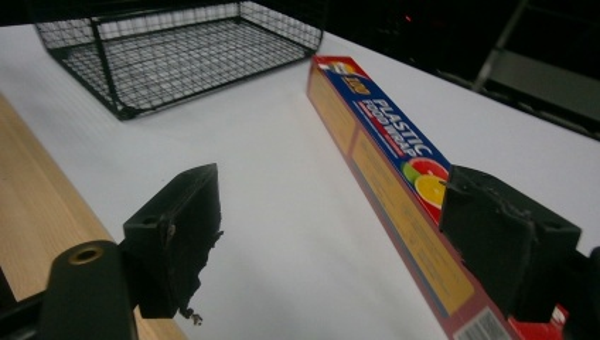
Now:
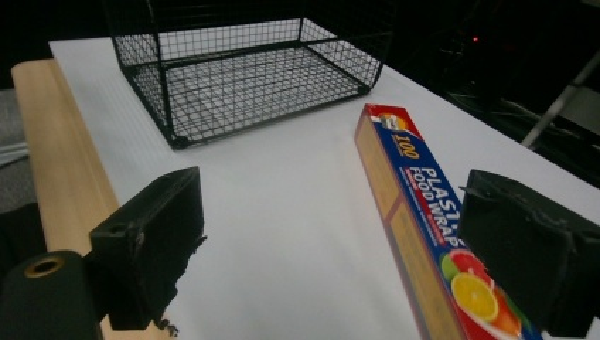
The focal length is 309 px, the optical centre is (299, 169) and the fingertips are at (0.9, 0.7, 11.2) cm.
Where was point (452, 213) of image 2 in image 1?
[406, 131]
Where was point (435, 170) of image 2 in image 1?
[385, 101]
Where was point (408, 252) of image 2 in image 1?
[372, 174]
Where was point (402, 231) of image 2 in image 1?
[364, 157]
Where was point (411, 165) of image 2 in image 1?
[362, 98]
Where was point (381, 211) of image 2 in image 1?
[342, 149]
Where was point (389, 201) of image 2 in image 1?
[348, 135]
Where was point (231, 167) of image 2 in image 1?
[186, 130]
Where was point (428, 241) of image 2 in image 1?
[388, 155]
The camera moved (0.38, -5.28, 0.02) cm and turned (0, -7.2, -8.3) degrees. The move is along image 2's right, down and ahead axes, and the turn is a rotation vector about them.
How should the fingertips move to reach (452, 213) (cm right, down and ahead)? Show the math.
Match in image 1: (406, 131)
Lens distortion: small
Without the rotation = (406, 131) rotated by (0, 7.2, 8.3) degrees = (456, 149)
Disparity in y = 149 - 213 = -64 px
Pixels from centre = 149 - 169 = -20 px
Depth = (focal length * move down - pixels from centre * move ahead) / disparity = (309 * (-5.28) - (-20) * 0.02) / (-64) = (-1631.52 - (-0.4)) / (-64) = -1631.12 / (-64) = 25.5 cm
Right of the camera = (x - centre x) * depth / focal length = (452 - 299) * 25.5 / 309 = 12.6 cm
Down from the camera = (y - centre y) * depth / focal length = (213 - 169) * 25.5 / 309 = 3.6 cm
From the fingertips = (right, down, depth) - fingertips = (12.6, 3.6, 25.5) - (0.9, 0.7, 11.2) = (11.7, 2.9, 14.3) cm
Is that point where the fingertips would close? no
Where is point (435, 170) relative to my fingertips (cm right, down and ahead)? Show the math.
Match in image 1: (385, 101)
Lens distortion: small
Without the rotation = (385, 101) rotated by (0, 7.2, 8.3) degrees = (438, 114)
Disparity in y = 114 - 170 = -56 px
Pixels from centre = 114 - 169 = -55 px
Depth = (focal length * move down - pixels from centre * move ahead) / disparity = (309 * (-5.28) - (-55) * 0.02) / (-56) = (-1631.52 - (-1.1)) / (-56) = -1630.42 / (-56) = 29.1 cm
Right of the camera = (x - centre x) * depth / focal length = (435 - 299) * 29.1 / 309 = 12.8 cm
Down from the camera = (y - centre y) * depth / focal length = (170 - 169) * 29.1 / 309 = 0.1 cm
From the fingertips = (right, down, depth) - fingertips = (12.8, 0.1, 29.1) - (0.9, 0.7, 11.2) = (11.9, -0.6, 17.9) cm
Is that point where the fingertips would close? no
